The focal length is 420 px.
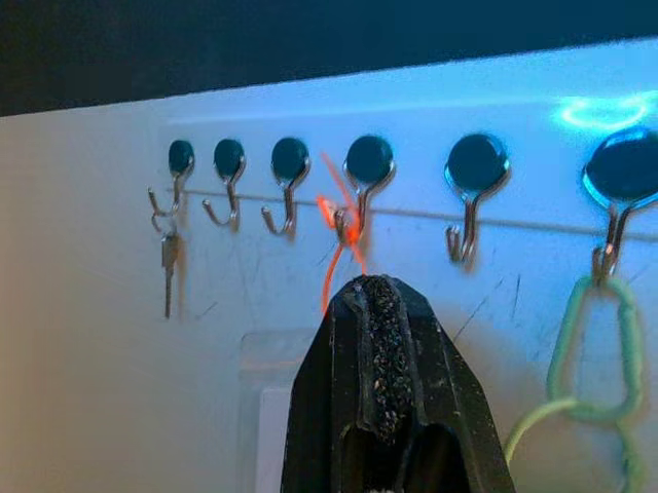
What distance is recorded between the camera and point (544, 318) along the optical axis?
11.7 cm

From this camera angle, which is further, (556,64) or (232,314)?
(232,314)

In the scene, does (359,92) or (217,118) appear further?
(217,118)

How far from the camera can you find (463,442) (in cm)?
6.3

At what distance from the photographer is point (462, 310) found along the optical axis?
130 mm

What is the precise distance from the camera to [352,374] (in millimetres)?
73

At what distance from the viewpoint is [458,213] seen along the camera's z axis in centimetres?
13.1

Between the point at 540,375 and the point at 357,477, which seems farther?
the point at 540,375

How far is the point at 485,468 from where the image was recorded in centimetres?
6.3

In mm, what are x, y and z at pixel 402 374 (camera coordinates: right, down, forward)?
(13, 22, 72)

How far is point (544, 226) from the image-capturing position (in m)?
0.117

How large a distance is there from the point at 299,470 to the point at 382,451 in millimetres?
13

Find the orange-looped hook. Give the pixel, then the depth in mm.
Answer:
(368, 161), 148 mm

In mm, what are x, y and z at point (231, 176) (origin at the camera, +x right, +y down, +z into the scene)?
(-44, -32, 191)

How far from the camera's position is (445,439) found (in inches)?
2.53

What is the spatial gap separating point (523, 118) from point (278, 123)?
95 mm

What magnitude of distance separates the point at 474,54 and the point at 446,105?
0.055 ft

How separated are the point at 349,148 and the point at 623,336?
10.1 centimetres
